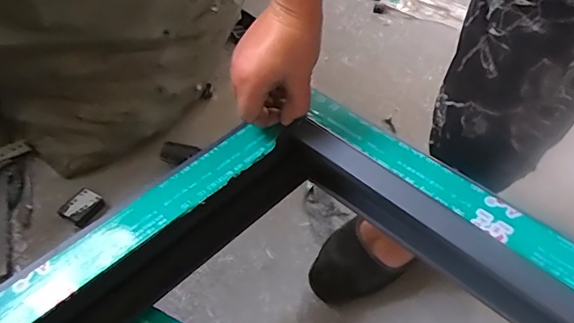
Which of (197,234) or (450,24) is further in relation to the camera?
(450,24)

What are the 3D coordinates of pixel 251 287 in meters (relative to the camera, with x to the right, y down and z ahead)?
(-0.043, 0.153, 0.592)

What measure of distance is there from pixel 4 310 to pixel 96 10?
13.53 inches

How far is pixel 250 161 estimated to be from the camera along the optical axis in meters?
0.46

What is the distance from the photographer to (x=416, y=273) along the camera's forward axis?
1.971 feet

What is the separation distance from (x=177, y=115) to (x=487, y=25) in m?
0.49

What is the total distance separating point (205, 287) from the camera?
23.12 inches

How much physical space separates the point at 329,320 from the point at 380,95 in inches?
16.88

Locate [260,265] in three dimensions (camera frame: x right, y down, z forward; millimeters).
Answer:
(-33, 129, 612)

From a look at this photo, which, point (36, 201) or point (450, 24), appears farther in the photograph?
point (450, 24)

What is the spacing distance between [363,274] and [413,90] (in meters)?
0.41

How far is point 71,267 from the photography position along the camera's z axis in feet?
1.24

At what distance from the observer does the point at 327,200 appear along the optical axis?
68.2 cm

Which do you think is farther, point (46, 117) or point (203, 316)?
point (46, 117)

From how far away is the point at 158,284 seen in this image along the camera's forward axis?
42.8 centimetres

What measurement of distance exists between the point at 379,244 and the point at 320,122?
0.17 m

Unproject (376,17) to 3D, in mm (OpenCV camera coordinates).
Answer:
(190, -305, 1038)

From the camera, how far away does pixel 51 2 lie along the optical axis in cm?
53.1

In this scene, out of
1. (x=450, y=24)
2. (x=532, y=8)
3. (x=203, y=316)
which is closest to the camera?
(x=532, y=8)

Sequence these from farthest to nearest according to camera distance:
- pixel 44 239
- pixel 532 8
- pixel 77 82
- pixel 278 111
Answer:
pixel 77 82 > pixel 44 239 > pixel 278 111 > pixel 532 8

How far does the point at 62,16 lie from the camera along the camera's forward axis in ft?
1.82

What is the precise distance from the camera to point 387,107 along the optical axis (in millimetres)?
827

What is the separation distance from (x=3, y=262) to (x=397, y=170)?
0.49m
